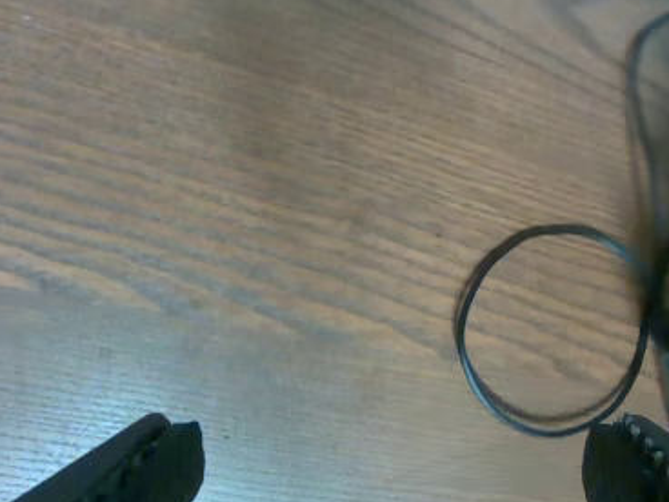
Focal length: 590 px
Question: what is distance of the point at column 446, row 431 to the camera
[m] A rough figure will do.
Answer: 0.36 m

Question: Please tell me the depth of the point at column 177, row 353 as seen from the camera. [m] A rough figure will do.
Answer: 0.33 m

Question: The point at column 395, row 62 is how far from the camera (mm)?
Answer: 360 mm

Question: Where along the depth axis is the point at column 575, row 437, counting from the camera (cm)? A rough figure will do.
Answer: 37 cm

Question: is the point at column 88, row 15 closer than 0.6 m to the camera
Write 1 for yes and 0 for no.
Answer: 1

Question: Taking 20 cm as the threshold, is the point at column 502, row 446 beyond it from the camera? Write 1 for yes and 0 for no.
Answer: 1

